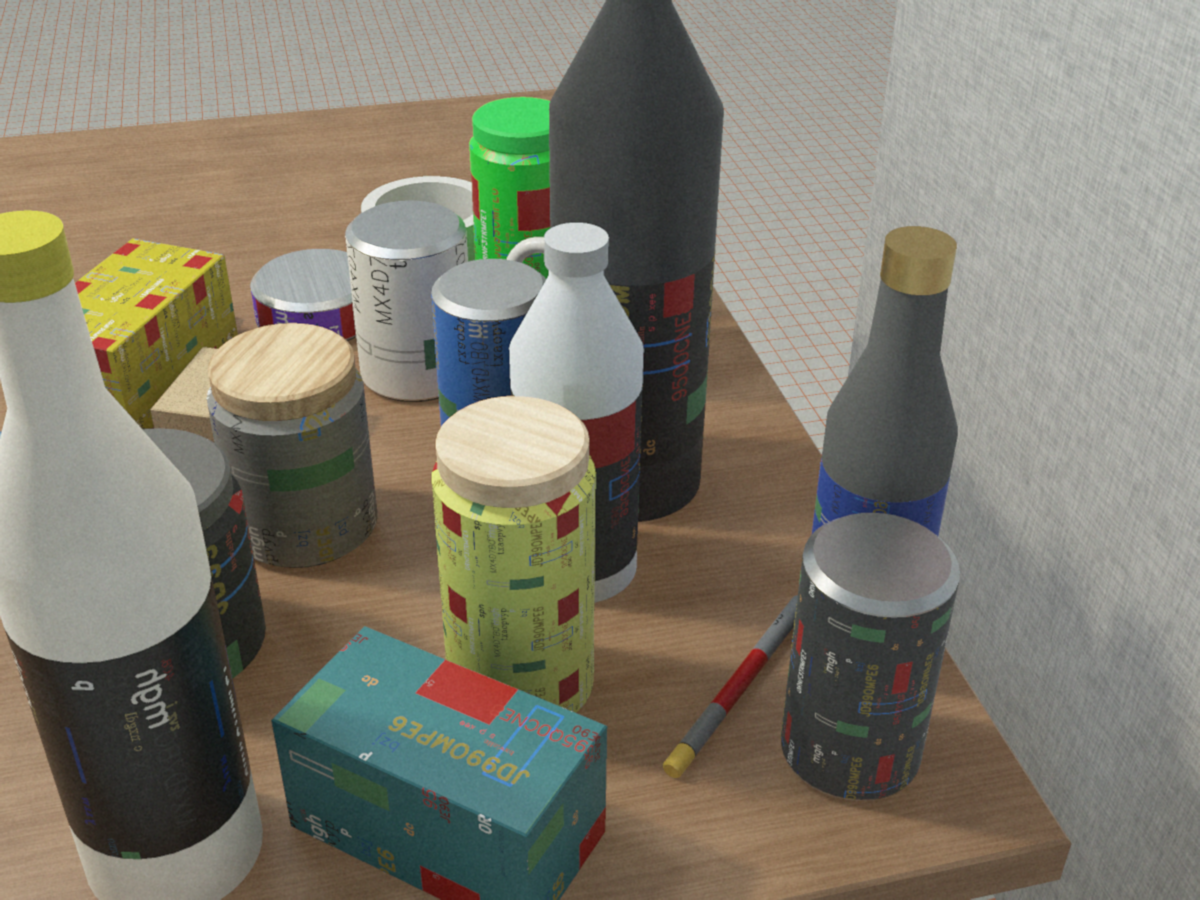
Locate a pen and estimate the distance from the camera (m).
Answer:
[730, 692], 0.684 m

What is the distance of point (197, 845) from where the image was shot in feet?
1.877

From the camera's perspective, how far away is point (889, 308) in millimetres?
600

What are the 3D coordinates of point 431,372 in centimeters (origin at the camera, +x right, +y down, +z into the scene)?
(-10.7, -4.9, 88.8)

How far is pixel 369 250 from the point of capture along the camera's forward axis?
842 mm

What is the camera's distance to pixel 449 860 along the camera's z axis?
0.576m

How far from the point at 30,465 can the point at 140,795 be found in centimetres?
14.9

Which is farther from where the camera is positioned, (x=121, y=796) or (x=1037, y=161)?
(x=1037, y=161)

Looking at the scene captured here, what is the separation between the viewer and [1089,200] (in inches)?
43.58

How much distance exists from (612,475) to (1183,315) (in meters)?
0.526

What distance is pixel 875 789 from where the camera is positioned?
634 mm

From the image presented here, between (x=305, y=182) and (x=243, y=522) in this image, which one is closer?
(x=243, y=522)

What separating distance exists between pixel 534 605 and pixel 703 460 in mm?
259

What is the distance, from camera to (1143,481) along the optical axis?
108.8 cm

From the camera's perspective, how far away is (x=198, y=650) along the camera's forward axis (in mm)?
529

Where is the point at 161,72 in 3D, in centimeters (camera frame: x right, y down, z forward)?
(-102.4, -88.2, 327.8)

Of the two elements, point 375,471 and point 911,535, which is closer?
point 911,535

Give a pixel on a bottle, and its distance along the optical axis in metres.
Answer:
[112, 606], 0.489 metres

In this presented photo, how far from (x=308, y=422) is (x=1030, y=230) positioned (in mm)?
729
